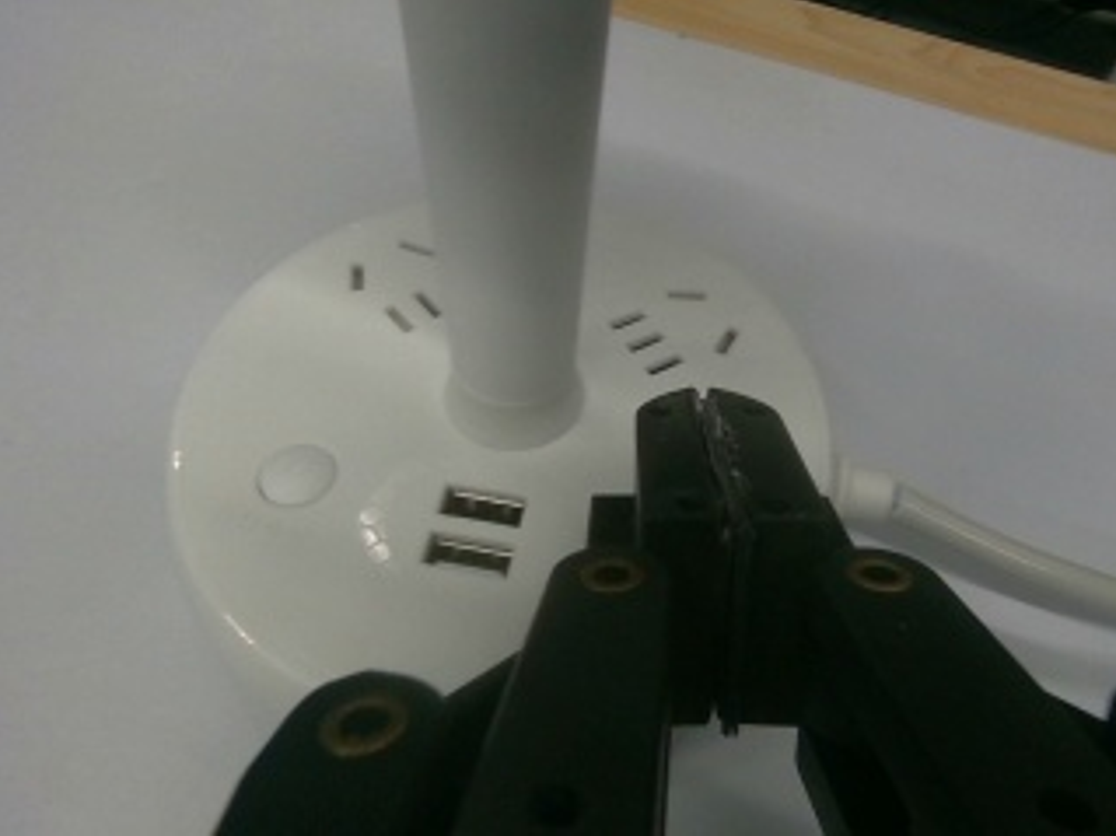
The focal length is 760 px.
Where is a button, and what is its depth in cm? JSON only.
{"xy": [299, 473], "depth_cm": 12.4}
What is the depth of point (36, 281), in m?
0.18
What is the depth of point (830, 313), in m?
0.20
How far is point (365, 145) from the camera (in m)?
0.22
